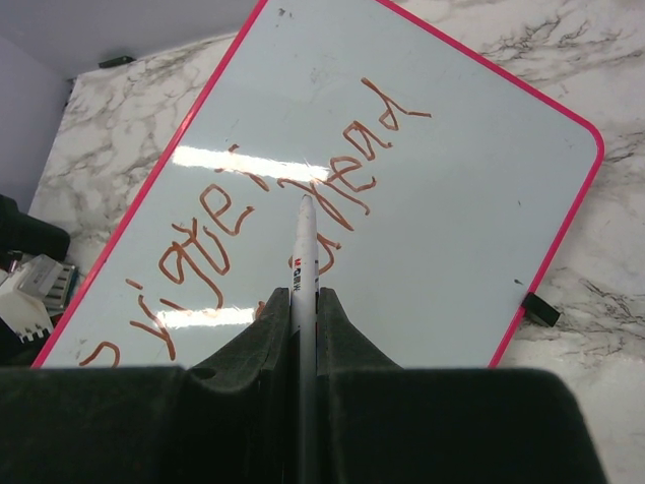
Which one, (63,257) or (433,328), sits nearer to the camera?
(433,328)

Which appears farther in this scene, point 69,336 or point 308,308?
point 69,336

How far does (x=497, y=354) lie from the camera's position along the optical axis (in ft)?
0.995

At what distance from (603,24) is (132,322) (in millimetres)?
494

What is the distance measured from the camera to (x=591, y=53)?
0.373m

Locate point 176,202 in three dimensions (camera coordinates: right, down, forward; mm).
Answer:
(-109, -29, 296)

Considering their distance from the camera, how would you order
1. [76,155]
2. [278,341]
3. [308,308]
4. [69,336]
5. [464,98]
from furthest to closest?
1. [76,155]
2. [464,98]
3. [69,336]
4. [308,308]
5. [278,341]

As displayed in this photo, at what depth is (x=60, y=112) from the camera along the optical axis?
78.9 centimetres

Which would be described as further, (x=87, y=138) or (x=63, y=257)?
(x=87, y=138)

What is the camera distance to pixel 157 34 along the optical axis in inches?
25.19

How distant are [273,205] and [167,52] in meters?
0.510

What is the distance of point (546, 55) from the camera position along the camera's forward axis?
0.391 meters

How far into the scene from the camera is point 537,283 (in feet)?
1.012

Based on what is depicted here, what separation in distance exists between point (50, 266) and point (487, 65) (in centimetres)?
42.7

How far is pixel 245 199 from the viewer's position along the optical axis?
29.9 cm

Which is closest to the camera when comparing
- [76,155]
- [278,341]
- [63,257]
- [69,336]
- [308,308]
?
[278,341]

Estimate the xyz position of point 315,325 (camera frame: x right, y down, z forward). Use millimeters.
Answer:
(-2, 22, 105)

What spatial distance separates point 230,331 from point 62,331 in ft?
0.396

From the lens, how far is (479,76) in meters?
0.316

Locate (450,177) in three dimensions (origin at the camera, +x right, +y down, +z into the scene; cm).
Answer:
(10.0, -5.0, 31.0)

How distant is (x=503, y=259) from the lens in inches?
12.17

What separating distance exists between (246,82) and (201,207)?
10.1 centimetres

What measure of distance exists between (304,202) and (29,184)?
0.784m
